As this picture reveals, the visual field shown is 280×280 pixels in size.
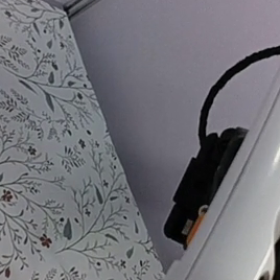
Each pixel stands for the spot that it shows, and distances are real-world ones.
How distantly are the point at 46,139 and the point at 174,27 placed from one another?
1.191 feet

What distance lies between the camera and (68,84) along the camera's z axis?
641 millimetres

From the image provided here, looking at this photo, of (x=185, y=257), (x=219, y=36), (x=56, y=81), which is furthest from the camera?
(x=219, y=36)

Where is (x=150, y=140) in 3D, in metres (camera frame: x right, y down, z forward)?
(0.022, 0.001, 0.728)

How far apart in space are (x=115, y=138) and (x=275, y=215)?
683 millimetres

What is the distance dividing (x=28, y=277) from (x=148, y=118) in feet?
1.411

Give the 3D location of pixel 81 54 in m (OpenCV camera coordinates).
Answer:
(-0.136, -0.195, 0.802)

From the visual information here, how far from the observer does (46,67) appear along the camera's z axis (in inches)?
23.50

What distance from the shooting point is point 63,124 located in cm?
57.4

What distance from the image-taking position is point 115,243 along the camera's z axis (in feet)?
1.830

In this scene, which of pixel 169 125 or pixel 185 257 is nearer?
pixel 185 257

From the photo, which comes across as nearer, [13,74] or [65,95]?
[13,74]

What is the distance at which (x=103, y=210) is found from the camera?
570 millimetres

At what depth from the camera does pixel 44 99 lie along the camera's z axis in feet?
1.827

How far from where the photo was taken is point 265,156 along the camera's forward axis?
0.087 meters

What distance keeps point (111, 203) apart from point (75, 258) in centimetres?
15.1

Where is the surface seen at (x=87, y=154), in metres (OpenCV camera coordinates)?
(-0.090, 0.024, 0.602)

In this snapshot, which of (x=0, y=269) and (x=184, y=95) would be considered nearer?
(x=0, y=269)

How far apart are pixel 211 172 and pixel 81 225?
36.2 cm

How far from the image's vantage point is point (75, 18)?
807 mm

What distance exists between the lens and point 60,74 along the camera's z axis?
62.6 cm

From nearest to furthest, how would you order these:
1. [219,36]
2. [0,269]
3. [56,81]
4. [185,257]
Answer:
[185,257] < [0,269] < [56,81] < [219,36]

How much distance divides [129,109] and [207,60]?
0.193 metres
